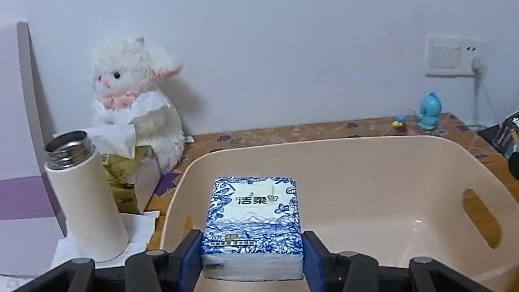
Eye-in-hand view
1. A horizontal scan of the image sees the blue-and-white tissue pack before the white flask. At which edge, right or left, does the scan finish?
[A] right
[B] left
[B] left
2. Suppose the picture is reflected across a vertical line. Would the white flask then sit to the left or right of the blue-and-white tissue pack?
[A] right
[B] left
[A] right
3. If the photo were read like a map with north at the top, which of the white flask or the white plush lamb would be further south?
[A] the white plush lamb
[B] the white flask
[B] the white flask
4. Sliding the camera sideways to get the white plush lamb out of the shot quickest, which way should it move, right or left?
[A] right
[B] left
[A] right
